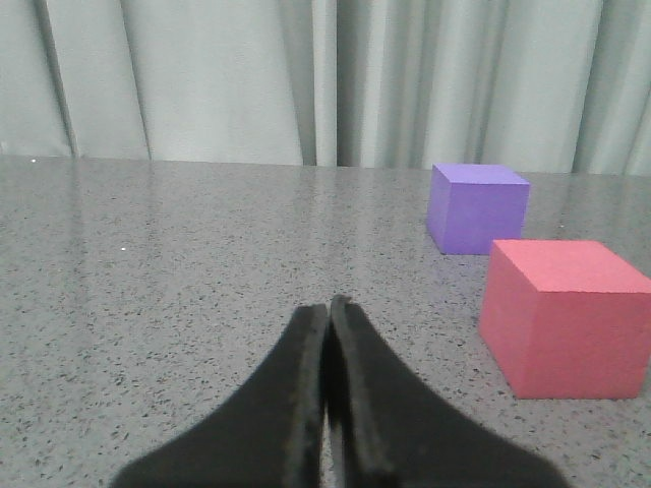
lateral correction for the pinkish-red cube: right
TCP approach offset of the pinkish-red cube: 3.9 inches
